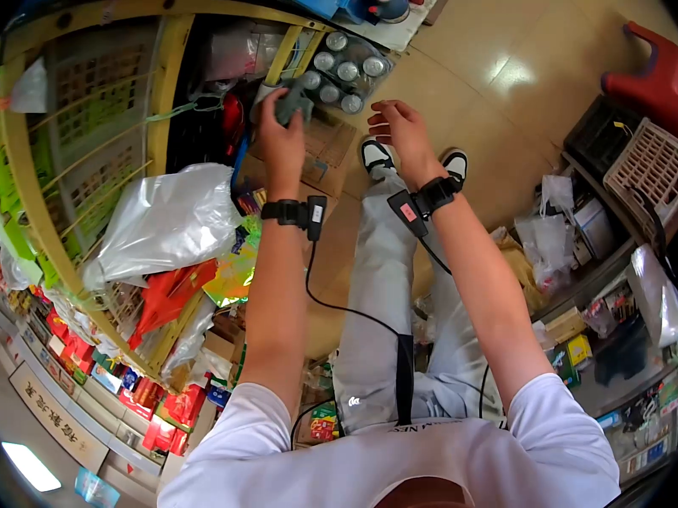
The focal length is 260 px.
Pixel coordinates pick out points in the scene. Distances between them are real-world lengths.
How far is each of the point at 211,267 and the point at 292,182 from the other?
17.59 inches

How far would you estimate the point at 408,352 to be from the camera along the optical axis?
1.458 ft

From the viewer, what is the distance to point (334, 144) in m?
0.635

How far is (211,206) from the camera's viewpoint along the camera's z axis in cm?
33.1

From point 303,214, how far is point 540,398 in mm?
388

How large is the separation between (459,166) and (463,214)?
595 mm

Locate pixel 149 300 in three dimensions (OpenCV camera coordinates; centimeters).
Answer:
(-35.4, 9.4, 38.8)

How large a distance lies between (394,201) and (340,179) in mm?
249

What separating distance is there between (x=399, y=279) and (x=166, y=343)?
0.701m

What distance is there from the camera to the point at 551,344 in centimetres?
62.9

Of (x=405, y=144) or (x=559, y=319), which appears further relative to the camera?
(x=559, y=319)

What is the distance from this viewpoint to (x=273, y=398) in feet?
0.844

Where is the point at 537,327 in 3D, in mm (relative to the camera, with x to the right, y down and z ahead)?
(612, 240, 613)

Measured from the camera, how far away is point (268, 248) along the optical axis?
35.1 centimetres

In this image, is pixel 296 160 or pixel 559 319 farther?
pixel 559 319

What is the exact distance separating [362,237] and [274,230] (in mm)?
289

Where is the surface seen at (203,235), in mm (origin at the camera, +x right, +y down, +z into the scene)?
(-186, -24, 323)

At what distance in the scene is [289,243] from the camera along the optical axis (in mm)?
361

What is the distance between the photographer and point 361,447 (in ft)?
0.737

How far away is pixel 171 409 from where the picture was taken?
72.24 inches
